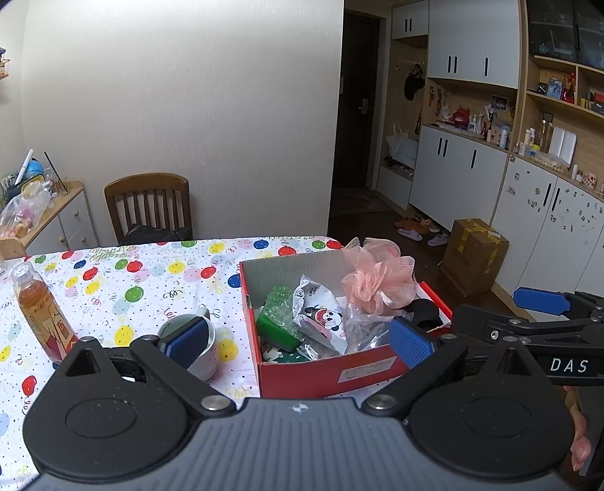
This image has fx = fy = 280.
Q1. In three-dimensional space, how far apart are the green bubbly packet at (279, 309) and the brown carton at (475, 257)? Tell me briefly.
A1. Close to 1.634 meters.

Q2. Distance of the green bubbly packet at (279, 309) from the lens? Answer in a sentence.
A2. The green bubbly packet at (279, 309) sits about 0.398 meters away.

Q3. Please tell me the depth of the desk at (113, 286) as seen from the camera. Tell me briefly.
A3. Roughly 0.519 meters from the viewpoint.

